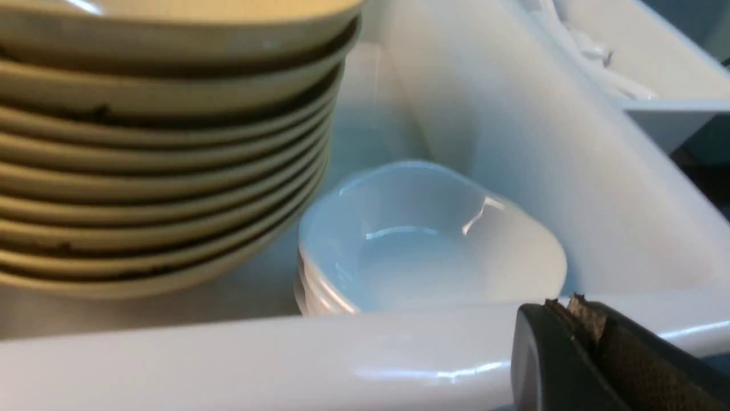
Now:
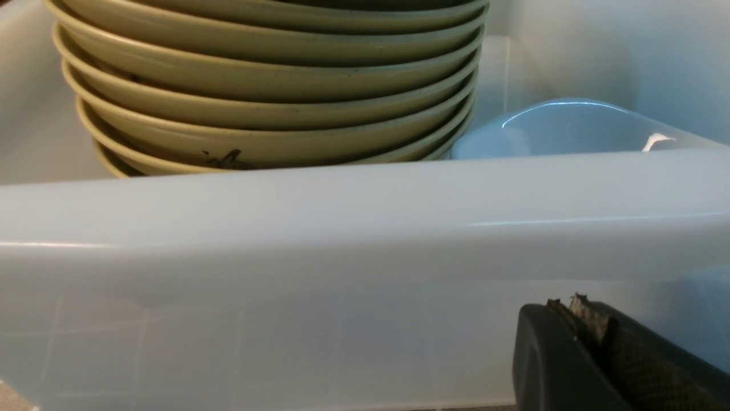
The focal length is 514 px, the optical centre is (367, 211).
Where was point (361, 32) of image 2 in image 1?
[201, 142]
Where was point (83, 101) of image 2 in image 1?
out of view
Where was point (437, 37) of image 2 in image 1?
[282, 138]
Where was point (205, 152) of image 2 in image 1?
[33, 241]
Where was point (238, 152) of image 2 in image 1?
[70, 244]
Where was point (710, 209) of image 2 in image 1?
[478, 378]
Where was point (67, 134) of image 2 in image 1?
out of view
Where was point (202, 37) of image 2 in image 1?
[22, 147]
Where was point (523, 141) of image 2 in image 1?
[371, 206]
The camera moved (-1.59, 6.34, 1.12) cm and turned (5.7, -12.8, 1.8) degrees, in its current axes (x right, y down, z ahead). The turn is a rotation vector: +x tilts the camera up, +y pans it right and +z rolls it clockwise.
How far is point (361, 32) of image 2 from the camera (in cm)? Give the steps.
Match in image 1: (201, 142)
Lens distortion: small
Without the rotation = (201, 142) rotated by (-5.7, 12.8, -1.8) degrees = (321, 199)
Parallax in y = 199 - 32 = 167 px
Pixels from centre = 199 - 211 = -12 px
Depth = (focal length * move down - pixels from centre * move ahead) / parallax = (514 * 6.34 - (-12) * 1.12) / 167 = (3258.76 - (-13.44)) / 167 = 3272.2 / 167 = 19.6 cm
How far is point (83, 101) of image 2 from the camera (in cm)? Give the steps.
Match in image 1: out of view, so can't triangulate
Depth by eye ~ 25.0 cm
